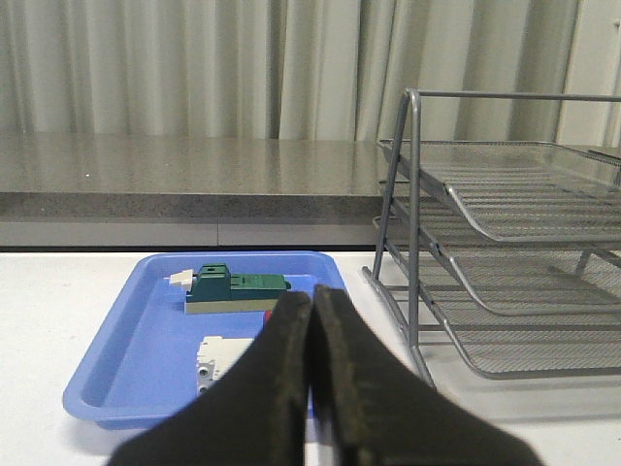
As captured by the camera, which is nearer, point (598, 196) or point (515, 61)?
point (598, 196)

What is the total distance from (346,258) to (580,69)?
87.6 centimetres

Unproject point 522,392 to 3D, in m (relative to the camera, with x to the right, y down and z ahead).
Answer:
(0.198, 0.170, 0.451)

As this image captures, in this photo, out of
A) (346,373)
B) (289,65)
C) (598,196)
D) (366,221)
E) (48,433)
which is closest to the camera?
(346,373)

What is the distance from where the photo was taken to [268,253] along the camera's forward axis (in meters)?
0.67

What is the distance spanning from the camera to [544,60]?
3.948 feet

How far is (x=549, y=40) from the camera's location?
1.19 m

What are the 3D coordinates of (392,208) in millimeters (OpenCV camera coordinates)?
(100, -4, 589)

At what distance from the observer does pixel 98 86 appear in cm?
115.9

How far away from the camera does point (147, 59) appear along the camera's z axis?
3.778 feet

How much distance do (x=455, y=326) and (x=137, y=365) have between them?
333 mm

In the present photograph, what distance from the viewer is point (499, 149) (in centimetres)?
71.2

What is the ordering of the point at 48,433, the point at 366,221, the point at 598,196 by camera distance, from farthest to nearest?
the point at 366,221
the point at 598,196
the point at 48,433

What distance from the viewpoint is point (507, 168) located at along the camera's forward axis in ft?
2.20

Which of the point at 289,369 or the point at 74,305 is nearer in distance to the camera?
the point at 289,369

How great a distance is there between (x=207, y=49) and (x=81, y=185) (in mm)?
546

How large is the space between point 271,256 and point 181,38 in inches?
29.35

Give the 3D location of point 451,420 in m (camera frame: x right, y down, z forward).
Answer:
(0.019, 0.029, 0.066)

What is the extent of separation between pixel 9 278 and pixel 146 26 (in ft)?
2.36

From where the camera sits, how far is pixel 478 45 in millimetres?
1187

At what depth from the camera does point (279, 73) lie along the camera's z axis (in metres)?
1.19

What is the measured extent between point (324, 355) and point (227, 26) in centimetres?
117.3

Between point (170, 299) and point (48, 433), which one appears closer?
point (48, 433)
